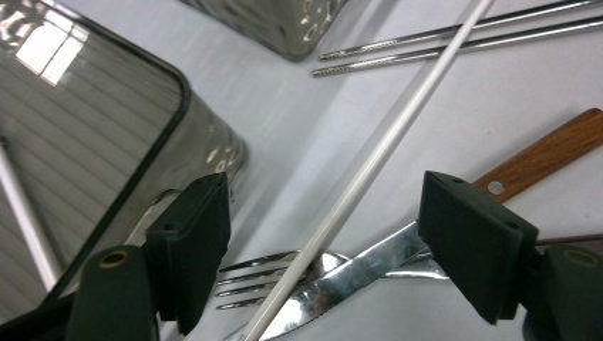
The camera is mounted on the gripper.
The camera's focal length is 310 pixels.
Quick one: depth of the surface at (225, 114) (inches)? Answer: 6.6 inches
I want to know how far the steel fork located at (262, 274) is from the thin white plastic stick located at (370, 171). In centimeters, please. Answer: 7.4 centimeters
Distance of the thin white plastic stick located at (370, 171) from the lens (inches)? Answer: 6.1 inches
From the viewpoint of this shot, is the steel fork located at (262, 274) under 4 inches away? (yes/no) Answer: no
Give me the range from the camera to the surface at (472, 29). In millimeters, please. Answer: 161 millimeters
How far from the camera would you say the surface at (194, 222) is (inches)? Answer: 2.7 inches
